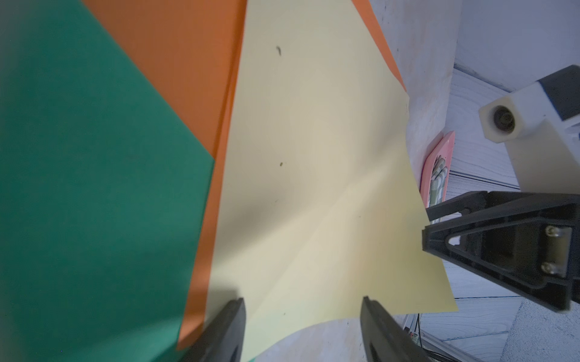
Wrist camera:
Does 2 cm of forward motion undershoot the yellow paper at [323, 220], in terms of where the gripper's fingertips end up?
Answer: yep
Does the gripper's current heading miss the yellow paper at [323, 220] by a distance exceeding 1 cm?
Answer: yep
